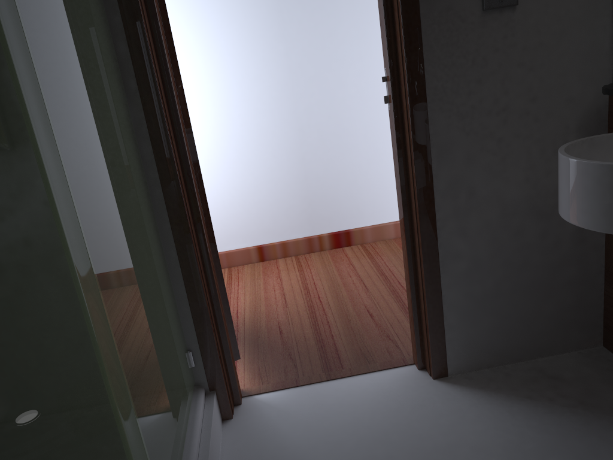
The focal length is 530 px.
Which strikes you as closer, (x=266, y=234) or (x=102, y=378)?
(x=102, y=378)

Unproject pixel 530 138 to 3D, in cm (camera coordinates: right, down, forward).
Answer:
(74, -30, 175)

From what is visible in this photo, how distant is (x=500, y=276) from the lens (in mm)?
1879

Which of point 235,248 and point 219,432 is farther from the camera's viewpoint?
point 235,248

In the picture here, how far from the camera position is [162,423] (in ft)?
4.41

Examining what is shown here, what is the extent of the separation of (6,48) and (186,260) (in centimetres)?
99

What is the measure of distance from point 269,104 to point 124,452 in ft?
7.95

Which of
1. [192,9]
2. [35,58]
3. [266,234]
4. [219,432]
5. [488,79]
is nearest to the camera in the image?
[35,58]

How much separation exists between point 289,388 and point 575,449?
0.99m

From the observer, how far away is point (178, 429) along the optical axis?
4.92ft

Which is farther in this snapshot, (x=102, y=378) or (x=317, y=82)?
(x=317, y=82)

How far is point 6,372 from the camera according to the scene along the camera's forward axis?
0.98 m

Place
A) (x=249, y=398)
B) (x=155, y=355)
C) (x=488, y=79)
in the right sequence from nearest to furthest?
(x=155, y=355), (x=488, y=79), (x=249, y=398)

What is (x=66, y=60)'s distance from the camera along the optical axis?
109 centimetres

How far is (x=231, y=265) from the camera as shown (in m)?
3.40

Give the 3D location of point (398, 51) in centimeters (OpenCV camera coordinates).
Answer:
(29, -56, 167)

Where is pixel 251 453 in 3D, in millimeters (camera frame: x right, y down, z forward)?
(-181, 731, 1739)

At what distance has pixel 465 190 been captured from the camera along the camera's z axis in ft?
5.81

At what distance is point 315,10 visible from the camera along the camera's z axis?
9.99 ft

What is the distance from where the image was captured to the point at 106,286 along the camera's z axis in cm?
110

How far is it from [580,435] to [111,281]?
1.42m

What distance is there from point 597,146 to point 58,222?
1381 mm

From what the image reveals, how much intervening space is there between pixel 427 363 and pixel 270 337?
0.77 meters
